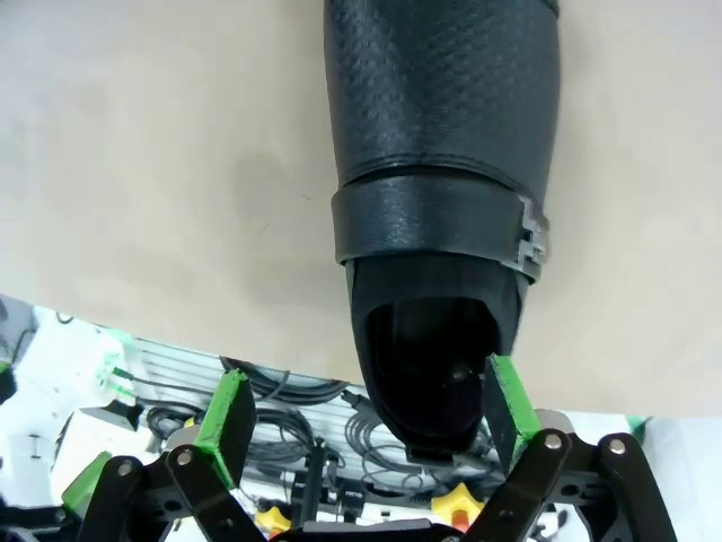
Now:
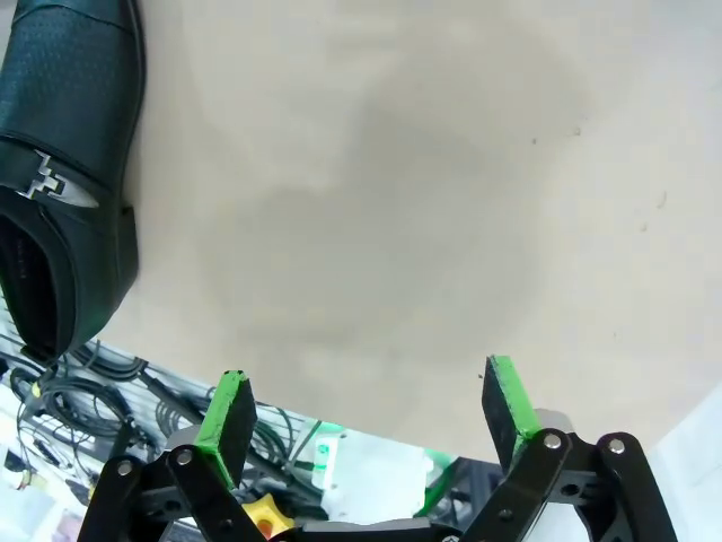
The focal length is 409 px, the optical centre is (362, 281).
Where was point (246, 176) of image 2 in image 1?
[646, 197]
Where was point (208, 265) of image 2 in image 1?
[575, 290]
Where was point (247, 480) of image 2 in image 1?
[440, 474]
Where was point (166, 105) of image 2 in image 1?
[573, 114]
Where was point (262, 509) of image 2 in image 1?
[458, 500]
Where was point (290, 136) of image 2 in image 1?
[692, 157]
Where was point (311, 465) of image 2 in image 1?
hidden
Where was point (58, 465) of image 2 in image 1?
hidden
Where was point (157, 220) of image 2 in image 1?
hidden
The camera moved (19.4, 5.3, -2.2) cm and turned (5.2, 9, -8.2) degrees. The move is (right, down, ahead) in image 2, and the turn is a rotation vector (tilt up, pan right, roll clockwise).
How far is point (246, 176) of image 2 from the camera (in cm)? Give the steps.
Same point in image 1: (646, 197)
Lens distortion: too large to triangulate
Depth by eye ≈ 22.6 cm
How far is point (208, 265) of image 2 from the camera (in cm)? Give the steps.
Same point in image 1: (575, 290)
Lens distortion: too large to triangulate
Depth by eye ≈ 26.3 cm
